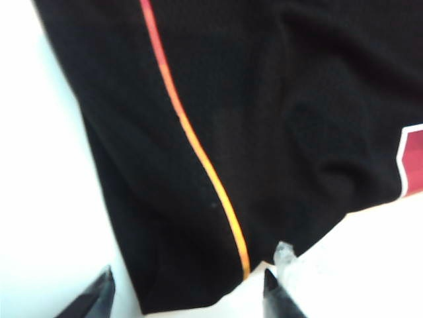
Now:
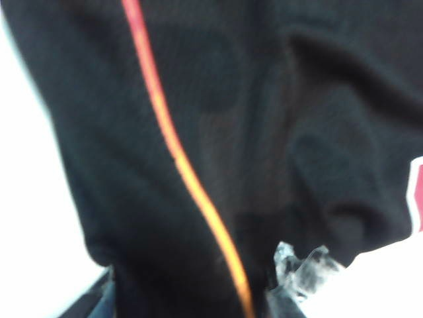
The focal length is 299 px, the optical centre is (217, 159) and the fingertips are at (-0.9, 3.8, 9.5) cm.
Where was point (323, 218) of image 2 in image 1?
[314, 175]
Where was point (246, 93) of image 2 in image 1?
[244, 65]
